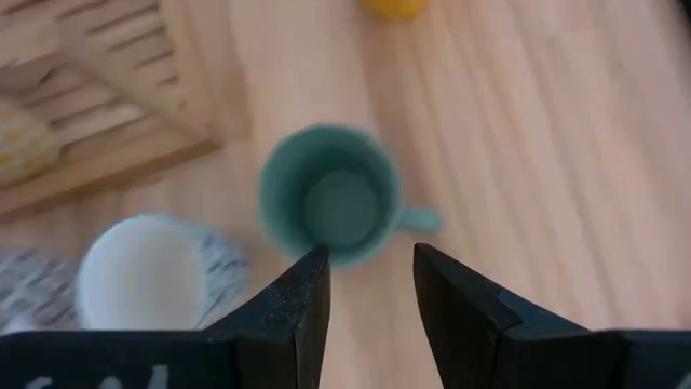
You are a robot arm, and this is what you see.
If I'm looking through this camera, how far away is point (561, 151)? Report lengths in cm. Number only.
29.3
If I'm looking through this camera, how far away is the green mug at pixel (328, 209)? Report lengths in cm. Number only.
29.8
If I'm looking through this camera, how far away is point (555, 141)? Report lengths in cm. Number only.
29.5
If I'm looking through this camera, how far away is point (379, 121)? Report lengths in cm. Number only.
31.1
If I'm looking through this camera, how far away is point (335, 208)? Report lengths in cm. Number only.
29.8
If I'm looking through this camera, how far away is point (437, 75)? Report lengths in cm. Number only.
31.2
